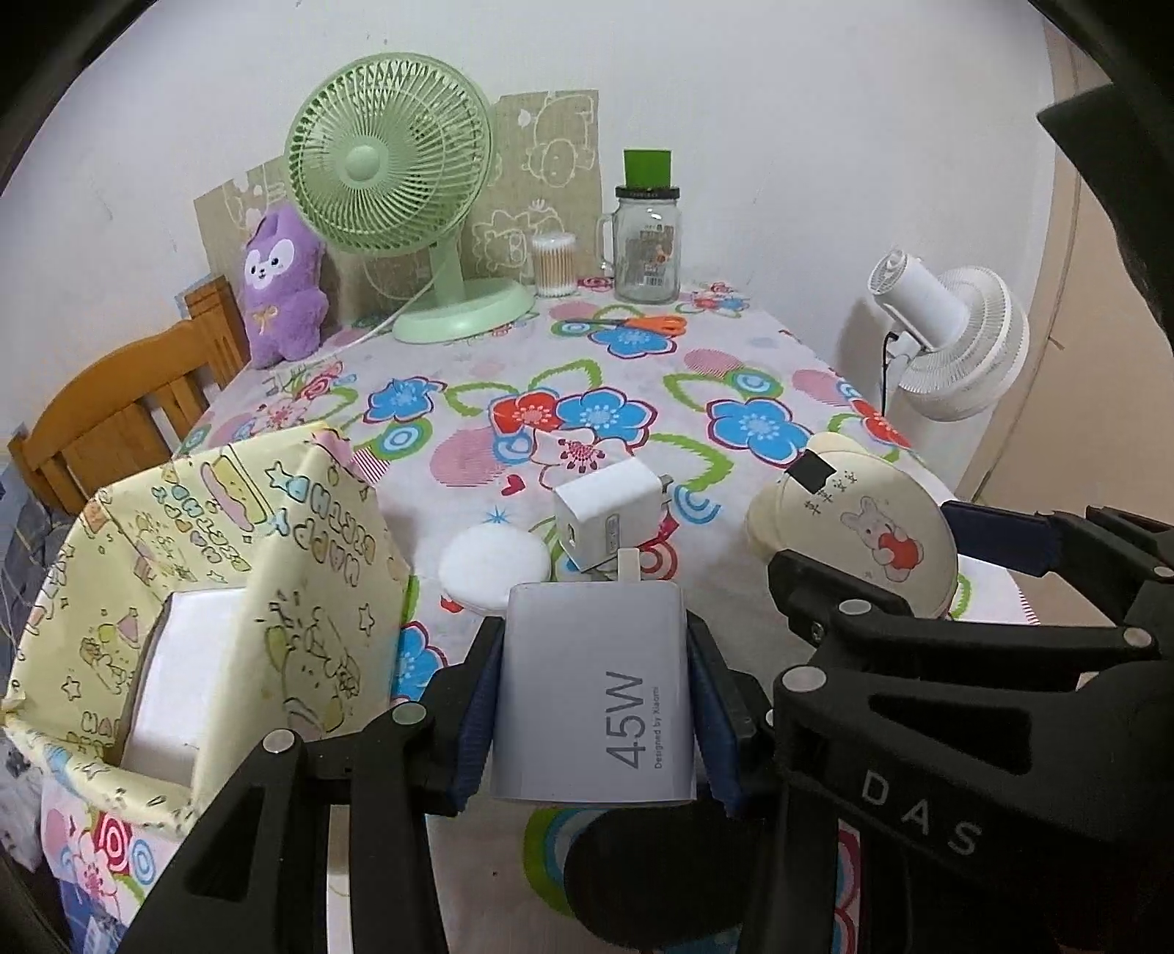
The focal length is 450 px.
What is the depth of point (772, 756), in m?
0.066
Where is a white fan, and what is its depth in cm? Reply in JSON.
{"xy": [960, 352], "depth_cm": 46.8}
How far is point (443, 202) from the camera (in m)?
0.318
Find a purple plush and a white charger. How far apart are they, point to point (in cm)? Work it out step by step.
Purple plush: pixel (283, 296), depth ≈ 41.3 cm
White charger: pixel (605, 511), depth ≈ 19.7 cm
Offset in the image plane ≈ 46.9 cm
Depth offset = 41.3 − 19.7 = 21.6 cm
Straight-line distance = √(offset in the image plane² + depth offset²) = √(46.9² + 21.6²) = 51.6 cm
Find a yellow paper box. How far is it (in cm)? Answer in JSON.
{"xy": [332, 561], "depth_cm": 13.7}
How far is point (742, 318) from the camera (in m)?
0.451
